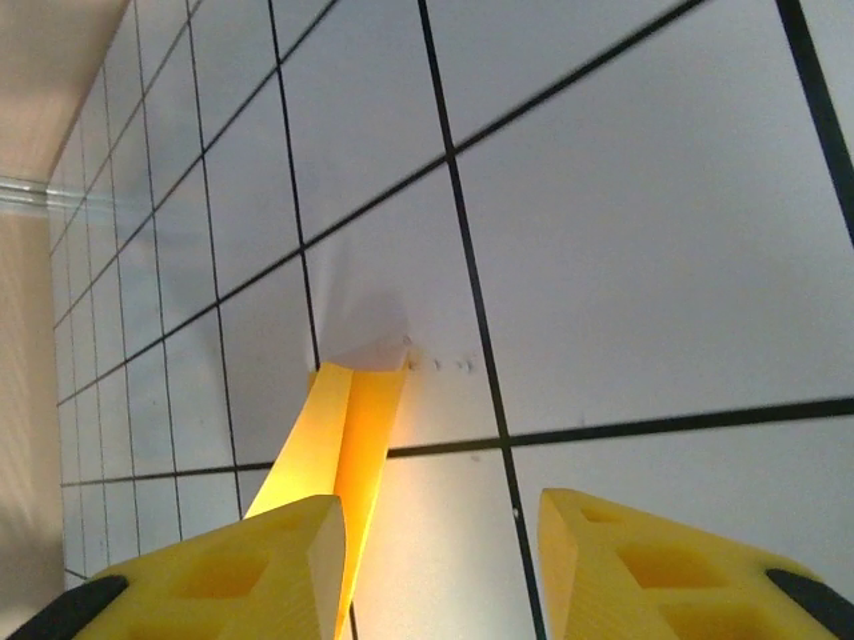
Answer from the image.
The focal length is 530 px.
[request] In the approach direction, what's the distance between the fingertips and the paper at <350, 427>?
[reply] Approximately 0.098 meters.
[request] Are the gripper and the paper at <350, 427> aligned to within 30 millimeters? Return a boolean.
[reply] false
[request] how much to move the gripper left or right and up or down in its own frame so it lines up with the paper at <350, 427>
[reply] Left by 0.032 meters and down by 0.054 meters.
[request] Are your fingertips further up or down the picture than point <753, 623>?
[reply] Up.
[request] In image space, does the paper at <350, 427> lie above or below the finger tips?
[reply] Above.
